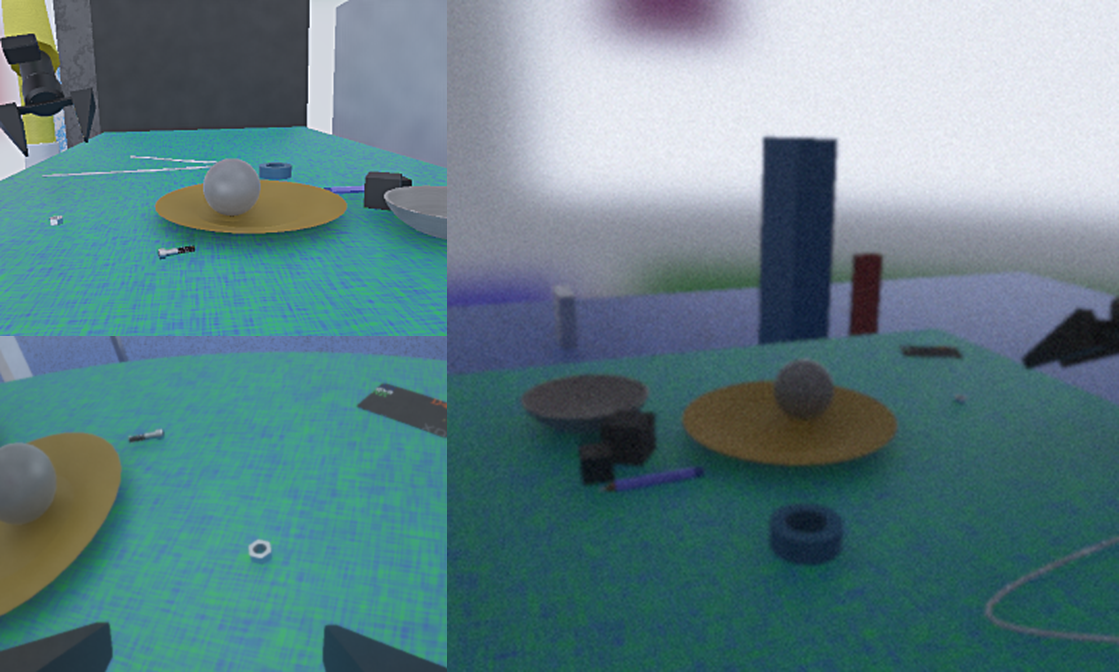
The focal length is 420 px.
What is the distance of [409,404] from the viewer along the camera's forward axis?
1.124ft

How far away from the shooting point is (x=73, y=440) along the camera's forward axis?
38.7 cm

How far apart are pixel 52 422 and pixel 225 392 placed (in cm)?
20.7

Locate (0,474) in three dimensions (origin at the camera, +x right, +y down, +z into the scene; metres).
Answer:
(-0.163, -0.026, 0.282)

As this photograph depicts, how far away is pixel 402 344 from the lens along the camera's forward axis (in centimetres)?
236.5

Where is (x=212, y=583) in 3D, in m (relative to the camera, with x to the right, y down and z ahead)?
(-0.007, 0.047, 0.248)

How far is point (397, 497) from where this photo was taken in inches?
10.51

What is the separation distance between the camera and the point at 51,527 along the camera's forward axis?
0.316 meters

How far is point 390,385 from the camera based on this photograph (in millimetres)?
369

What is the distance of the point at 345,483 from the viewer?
287 millimetres

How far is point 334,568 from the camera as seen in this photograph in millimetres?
237

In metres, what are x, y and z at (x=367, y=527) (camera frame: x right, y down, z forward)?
(0.090, 0.013, 0.254)

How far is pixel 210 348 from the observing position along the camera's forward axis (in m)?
2.785
